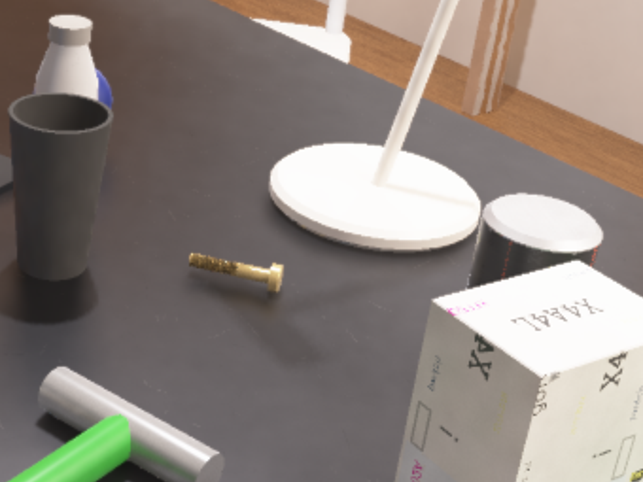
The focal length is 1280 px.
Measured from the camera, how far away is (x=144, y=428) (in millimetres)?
683

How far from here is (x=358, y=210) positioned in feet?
3.19

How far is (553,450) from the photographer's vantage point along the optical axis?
1.872ft

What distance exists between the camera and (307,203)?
971mm

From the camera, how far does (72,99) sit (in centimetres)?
84.8

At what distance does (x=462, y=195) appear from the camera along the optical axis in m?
1.02

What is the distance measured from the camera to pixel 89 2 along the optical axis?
4.542ft

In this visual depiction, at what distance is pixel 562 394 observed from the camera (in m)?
0.56
